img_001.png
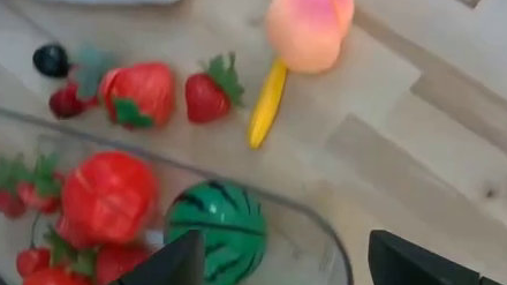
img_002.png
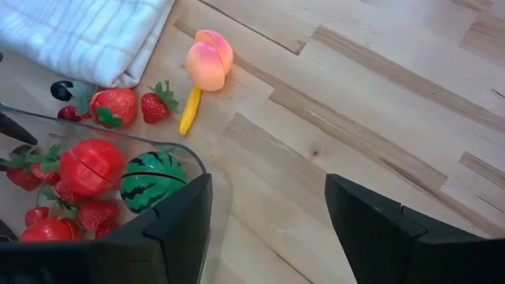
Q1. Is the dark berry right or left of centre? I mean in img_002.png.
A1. left

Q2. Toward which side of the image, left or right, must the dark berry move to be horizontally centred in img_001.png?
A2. right

